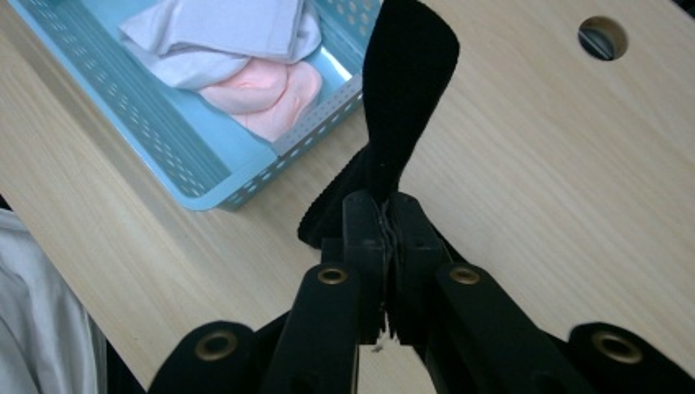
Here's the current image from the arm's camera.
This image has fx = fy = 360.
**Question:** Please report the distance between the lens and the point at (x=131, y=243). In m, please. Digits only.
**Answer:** 0.297

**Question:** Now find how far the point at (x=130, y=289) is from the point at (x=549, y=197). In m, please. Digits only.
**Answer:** 0.366

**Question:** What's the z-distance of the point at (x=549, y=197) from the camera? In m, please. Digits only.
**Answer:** 0.315

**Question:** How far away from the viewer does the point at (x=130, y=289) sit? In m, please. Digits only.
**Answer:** 0.290

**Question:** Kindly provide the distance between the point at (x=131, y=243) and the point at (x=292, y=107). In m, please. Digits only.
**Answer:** 0.177

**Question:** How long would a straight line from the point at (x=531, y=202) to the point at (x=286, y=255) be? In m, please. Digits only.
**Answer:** 0.219

